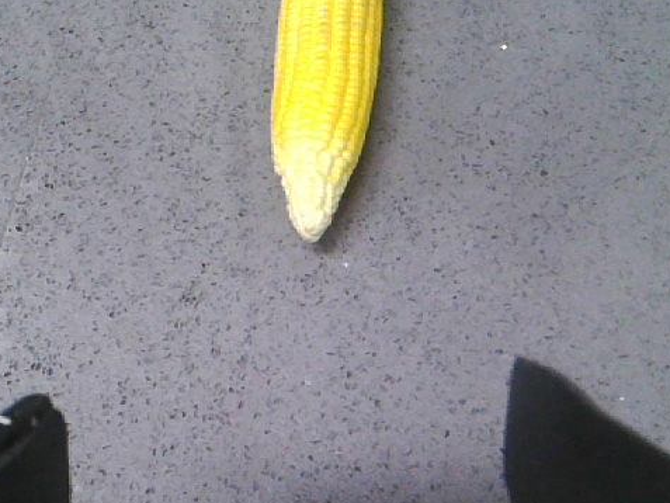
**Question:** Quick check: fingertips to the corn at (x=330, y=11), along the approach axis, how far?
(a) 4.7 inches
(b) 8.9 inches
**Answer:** (b)

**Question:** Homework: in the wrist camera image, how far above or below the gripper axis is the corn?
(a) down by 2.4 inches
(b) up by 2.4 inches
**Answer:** (b)

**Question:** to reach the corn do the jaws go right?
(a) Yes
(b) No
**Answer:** (a)

